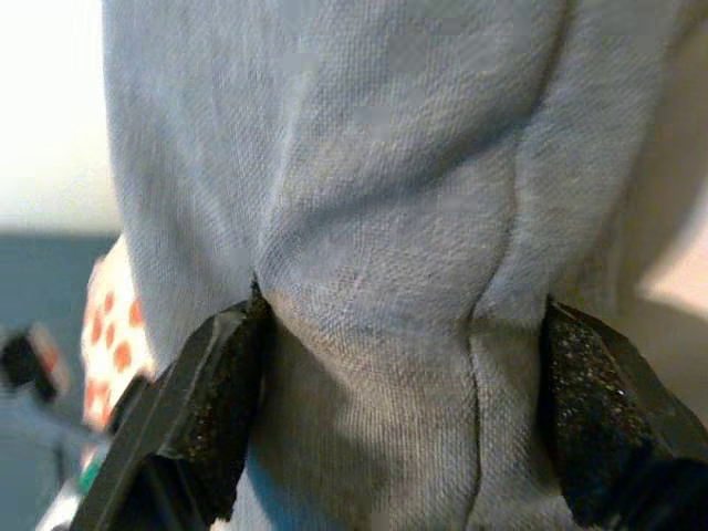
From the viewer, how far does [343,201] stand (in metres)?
0.079

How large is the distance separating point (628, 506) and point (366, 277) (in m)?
0.054

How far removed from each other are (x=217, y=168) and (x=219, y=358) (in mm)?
50

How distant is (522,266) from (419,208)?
0.020m

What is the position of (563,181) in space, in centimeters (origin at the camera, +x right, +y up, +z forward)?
(3.5, 1.3, 7.4)

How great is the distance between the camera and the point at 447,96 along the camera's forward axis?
69mm

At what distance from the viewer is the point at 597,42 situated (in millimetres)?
70

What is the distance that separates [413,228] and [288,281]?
0.094 feet

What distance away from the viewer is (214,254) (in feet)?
0.370

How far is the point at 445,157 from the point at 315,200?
24 millimetres

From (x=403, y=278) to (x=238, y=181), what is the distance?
5.0 cm

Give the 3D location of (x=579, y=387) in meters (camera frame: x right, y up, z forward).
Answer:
(0.038, -0.022, 0.076)

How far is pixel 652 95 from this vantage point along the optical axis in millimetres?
76

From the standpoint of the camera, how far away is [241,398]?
0.083 m

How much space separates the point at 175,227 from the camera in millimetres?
118

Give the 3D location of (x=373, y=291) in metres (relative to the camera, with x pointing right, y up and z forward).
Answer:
(0.003, -0.006, 0.079)

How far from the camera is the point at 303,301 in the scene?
86mm

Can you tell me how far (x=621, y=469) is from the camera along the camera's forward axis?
0.069 m
